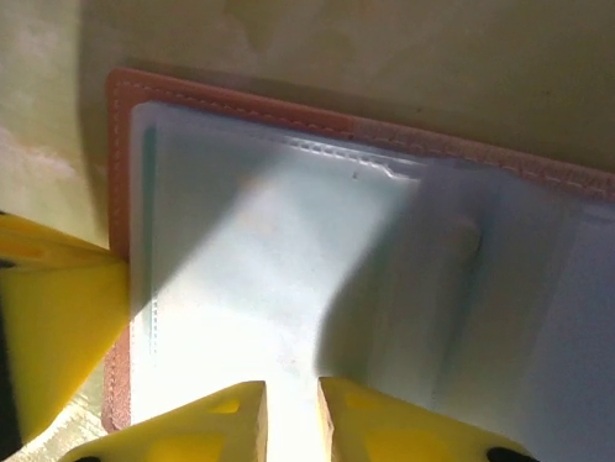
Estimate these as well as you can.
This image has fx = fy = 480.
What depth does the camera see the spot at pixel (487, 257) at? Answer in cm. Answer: 8.2 cm.
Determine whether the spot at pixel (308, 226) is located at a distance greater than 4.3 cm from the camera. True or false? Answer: True.
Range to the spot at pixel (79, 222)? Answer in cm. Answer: 12.6 cm.
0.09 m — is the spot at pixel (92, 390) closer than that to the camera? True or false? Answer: False.
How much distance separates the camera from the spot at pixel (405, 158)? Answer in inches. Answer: 3.2 in.
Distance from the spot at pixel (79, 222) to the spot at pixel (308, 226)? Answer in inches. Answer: 2.8 in.
